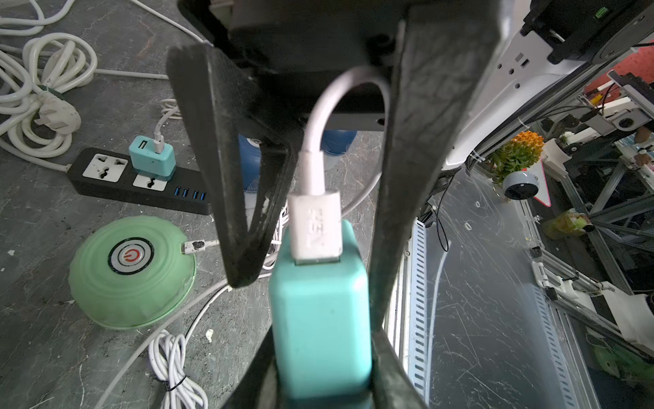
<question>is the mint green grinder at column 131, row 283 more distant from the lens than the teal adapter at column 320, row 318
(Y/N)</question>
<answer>Y</answer>
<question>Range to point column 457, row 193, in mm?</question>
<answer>The camera is 661mm from point column 457, row 193.</answer>
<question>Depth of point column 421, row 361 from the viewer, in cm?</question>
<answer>Close to 36.7cm.</answer>
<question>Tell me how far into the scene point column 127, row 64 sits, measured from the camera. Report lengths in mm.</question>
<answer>407mm, roughly.</answer>
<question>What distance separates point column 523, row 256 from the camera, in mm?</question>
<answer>The camera is 642mm from point column 523, row 256.</answer>
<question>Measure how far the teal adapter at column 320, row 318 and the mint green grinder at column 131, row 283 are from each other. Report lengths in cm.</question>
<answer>Roughly 20.0cm in a straight line.</answer>
